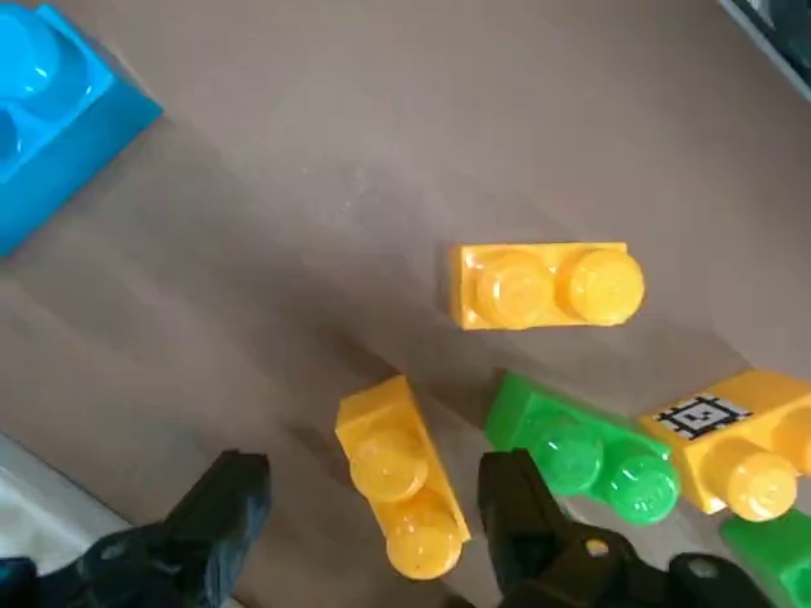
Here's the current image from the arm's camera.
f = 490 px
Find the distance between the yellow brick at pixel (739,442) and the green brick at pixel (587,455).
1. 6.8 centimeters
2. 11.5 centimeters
1
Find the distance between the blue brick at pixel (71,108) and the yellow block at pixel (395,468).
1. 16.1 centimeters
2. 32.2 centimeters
1
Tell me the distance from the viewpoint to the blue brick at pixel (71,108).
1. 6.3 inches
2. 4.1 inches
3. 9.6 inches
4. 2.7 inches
1
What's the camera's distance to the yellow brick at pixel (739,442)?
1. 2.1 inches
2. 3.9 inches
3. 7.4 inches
3
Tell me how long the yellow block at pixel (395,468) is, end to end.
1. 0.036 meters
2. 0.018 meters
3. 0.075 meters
3
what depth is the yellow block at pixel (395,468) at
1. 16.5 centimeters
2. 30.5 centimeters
1
